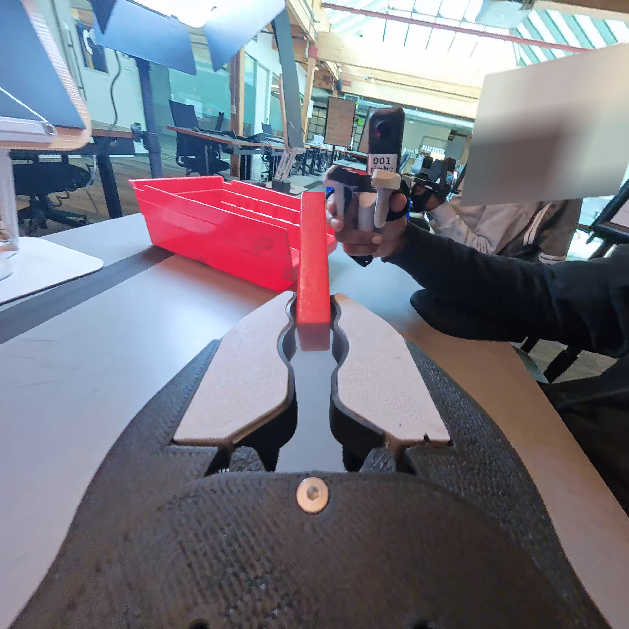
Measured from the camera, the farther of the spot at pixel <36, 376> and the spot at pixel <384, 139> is the spot at pixel <384, 139>.
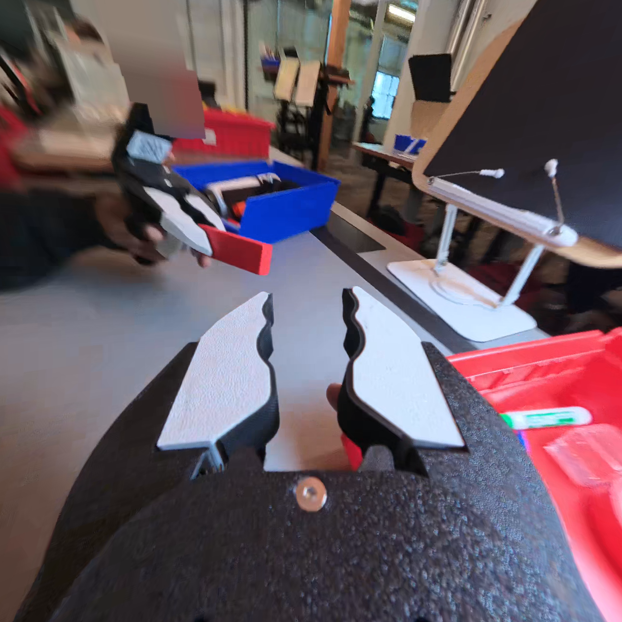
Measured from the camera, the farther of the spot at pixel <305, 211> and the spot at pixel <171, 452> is the spot at pixel <305, 211>.
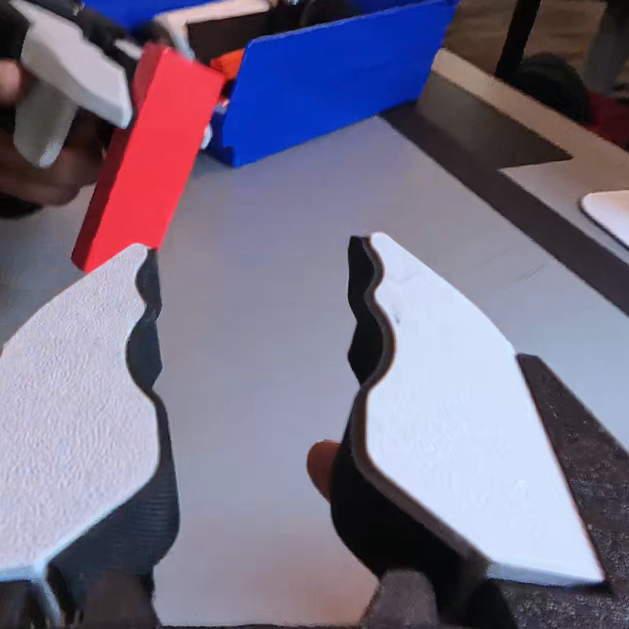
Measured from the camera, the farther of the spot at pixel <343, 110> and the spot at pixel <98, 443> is the spot at pixel <343, 110>.
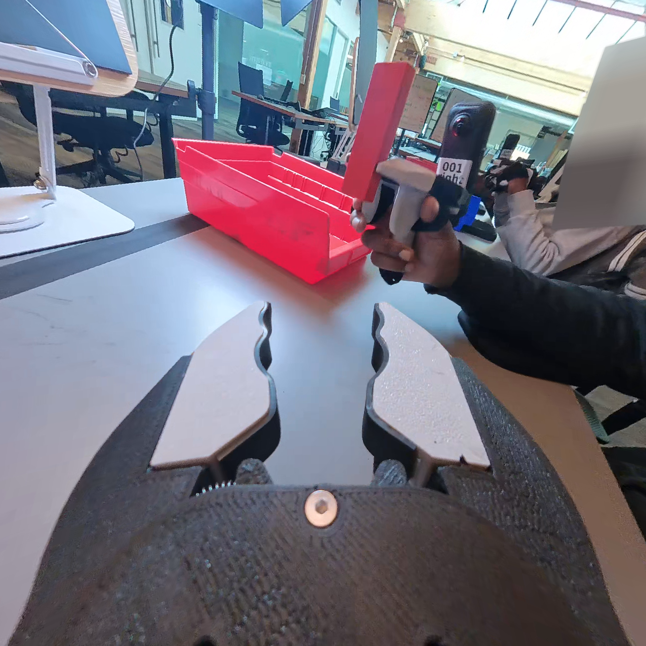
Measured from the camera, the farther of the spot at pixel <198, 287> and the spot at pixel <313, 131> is the spot at pixel <313, 131>.
